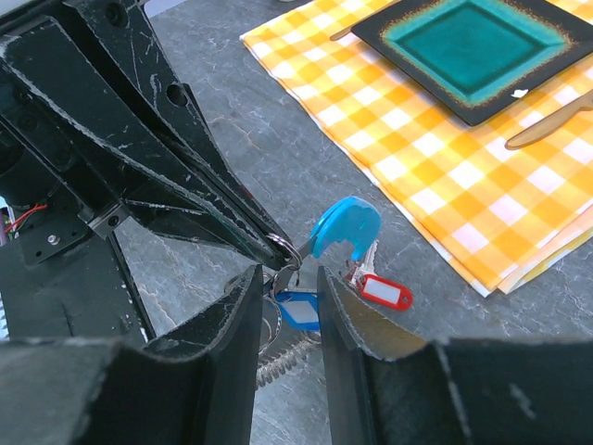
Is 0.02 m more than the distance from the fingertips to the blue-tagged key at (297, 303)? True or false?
false
